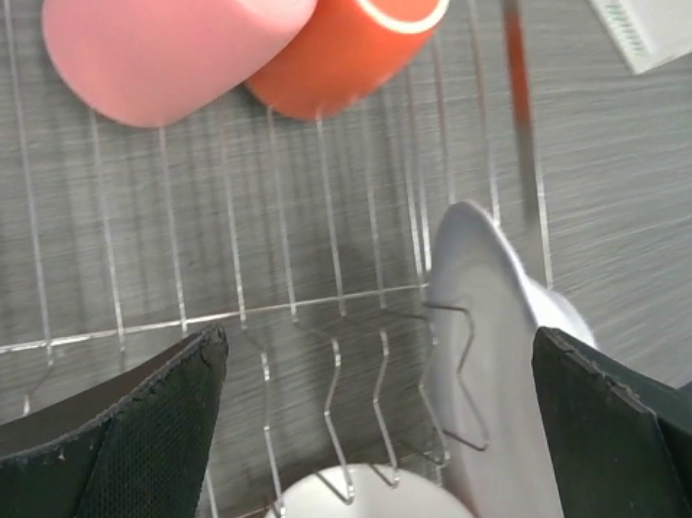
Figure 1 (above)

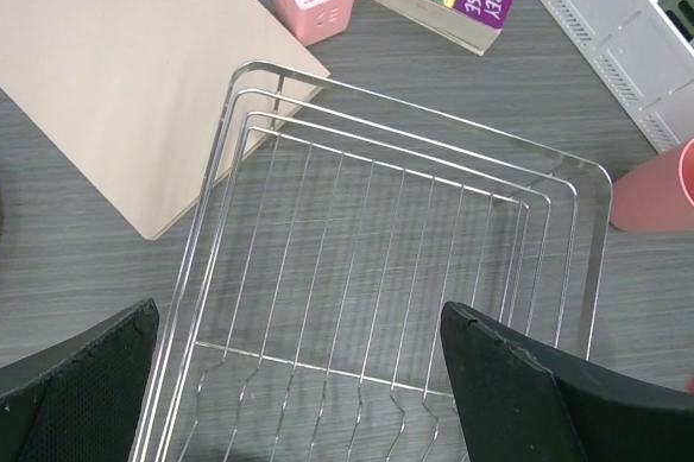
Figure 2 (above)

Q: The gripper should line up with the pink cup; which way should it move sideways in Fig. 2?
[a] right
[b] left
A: a
